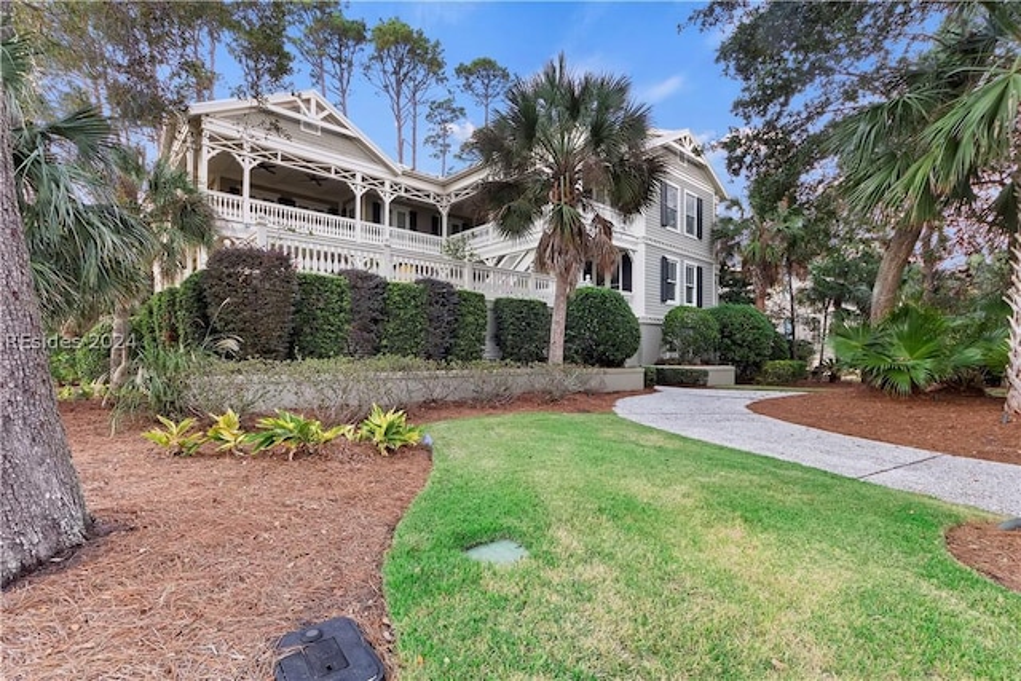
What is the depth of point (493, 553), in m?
2.777
